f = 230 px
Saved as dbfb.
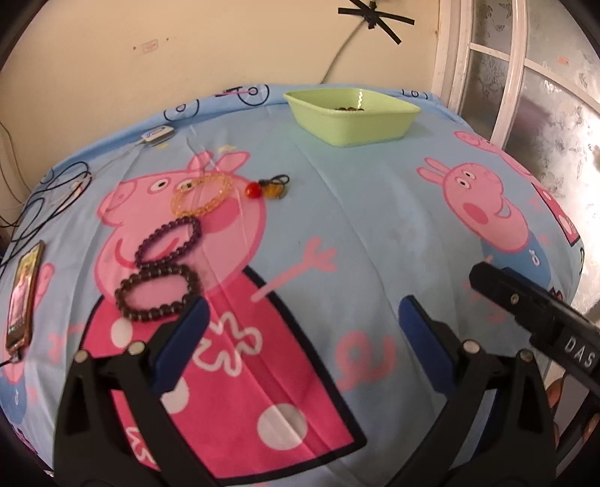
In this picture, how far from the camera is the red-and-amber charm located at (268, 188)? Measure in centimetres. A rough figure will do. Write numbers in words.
Twenty-one centimetres.
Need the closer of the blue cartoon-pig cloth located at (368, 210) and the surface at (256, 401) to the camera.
The surface at (256, 401).
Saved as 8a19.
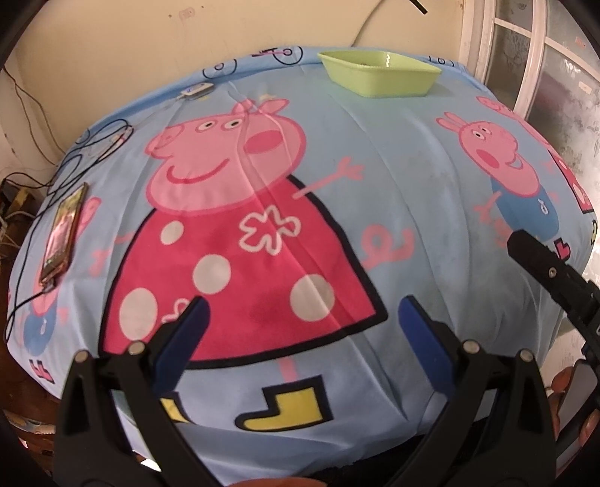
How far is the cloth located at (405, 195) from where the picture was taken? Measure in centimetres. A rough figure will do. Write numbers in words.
Seventeen centimetres.
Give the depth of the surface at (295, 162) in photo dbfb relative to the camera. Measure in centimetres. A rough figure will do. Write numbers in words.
Twenty-five centimetres.
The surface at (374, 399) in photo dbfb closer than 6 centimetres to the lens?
No.
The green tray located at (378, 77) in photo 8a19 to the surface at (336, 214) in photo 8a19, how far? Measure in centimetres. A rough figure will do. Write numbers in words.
Twenty-three centimetres.
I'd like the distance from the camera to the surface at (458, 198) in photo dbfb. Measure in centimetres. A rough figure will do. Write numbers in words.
Twenty-one centimetres.
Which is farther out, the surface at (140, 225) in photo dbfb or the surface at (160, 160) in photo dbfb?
The surface at (160, 160) in photo dbfb.
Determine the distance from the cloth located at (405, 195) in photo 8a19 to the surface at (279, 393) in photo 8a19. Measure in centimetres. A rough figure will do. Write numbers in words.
Sixteen centimetres.
